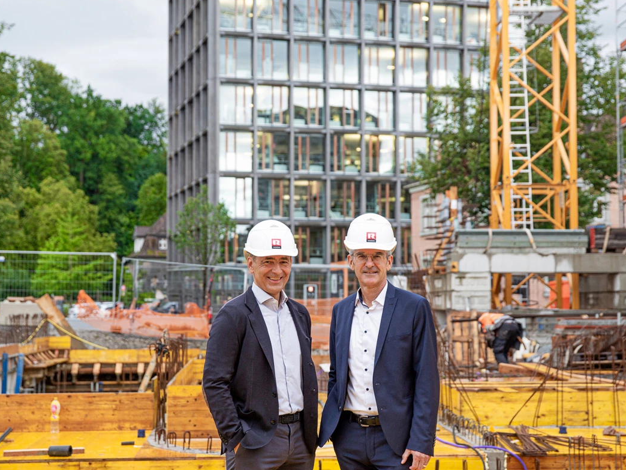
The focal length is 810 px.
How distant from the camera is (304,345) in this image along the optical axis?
4.99m

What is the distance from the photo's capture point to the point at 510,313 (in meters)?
19.5

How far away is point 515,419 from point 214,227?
3661cm

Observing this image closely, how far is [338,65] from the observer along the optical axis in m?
57.5

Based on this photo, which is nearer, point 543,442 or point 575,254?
point 543,442

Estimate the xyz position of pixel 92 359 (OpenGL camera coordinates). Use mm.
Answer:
(-5836, -3304, -21485)

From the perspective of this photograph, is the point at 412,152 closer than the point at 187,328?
No

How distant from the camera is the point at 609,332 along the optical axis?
51.8 feet

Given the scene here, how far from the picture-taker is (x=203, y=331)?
26.4 meters

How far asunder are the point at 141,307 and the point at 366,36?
34844mm

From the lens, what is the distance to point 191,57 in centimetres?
6113

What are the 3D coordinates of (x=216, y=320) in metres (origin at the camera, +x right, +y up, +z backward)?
(-0.57, -0.51, -4.78)

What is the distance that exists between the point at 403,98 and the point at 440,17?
22.2 feet

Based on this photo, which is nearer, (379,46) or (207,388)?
(207,388)

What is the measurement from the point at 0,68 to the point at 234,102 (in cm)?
2120

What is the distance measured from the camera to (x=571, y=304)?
84.5 ft

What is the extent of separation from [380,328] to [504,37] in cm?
2389

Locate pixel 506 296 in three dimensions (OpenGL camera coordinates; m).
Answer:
(6.11, -1.95, -25.55)

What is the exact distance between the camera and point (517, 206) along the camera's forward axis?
34047mm

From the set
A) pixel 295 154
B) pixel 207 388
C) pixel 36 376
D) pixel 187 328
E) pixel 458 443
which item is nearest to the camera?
pixel 207 388

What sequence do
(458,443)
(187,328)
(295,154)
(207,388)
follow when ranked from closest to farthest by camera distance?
(207,388)
(458,443)
(187,328)
(295,154)

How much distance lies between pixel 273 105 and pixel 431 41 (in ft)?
41.5

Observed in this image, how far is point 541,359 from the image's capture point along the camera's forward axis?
14.4 metres
